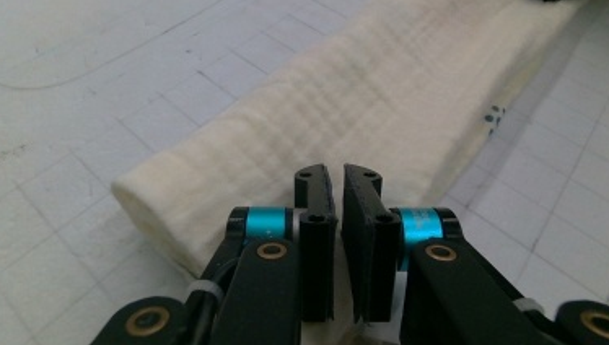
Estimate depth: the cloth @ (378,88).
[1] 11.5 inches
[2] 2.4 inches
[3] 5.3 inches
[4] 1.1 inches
3
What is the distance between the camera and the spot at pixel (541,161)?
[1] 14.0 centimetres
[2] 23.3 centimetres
1
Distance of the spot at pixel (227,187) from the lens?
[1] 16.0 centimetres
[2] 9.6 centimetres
2
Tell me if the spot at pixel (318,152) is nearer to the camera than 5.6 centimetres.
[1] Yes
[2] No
2
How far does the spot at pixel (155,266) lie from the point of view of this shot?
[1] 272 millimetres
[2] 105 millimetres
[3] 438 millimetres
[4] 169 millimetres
2
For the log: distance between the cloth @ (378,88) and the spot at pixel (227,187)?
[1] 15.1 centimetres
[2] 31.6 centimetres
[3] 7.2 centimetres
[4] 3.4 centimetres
3
